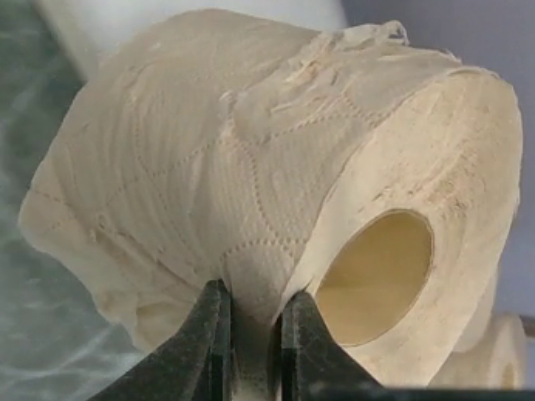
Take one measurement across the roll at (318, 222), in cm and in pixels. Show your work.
True size: about 13.8 cm
Endpoints: (77, 94), (474, 306)
Size in pixels = sqrt((474 - 77)^2 + (306 - 94)^2) = 450 px
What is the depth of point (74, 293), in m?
0.33
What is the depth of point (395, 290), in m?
0.18
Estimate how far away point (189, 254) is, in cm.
14.0
